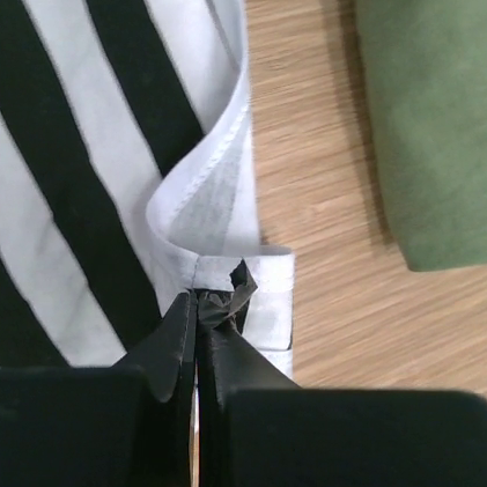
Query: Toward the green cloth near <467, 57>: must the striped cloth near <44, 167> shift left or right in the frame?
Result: right
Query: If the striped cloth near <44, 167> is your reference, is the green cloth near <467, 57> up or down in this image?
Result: up
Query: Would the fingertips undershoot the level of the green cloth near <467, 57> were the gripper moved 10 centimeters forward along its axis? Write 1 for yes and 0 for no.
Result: 0
